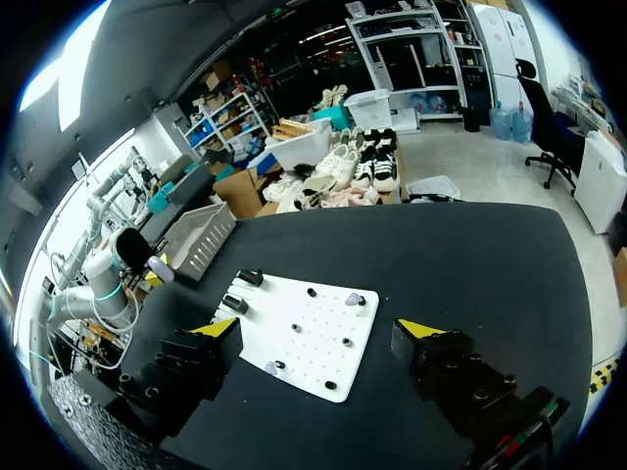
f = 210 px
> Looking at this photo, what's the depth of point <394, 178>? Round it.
about 0.8 meters
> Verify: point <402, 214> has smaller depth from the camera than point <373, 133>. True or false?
true
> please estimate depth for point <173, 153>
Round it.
about 3.8 meters
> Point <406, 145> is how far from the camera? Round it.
about 2.1 meters
